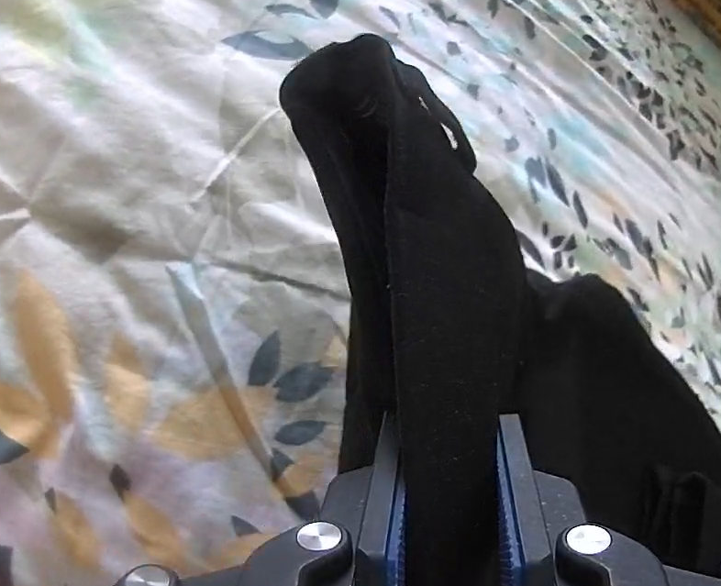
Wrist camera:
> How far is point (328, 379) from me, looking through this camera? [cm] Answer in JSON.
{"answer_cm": 25.5}
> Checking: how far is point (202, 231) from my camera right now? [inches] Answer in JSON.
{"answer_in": 10.1}
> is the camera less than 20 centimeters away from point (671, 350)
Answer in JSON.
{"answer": false}
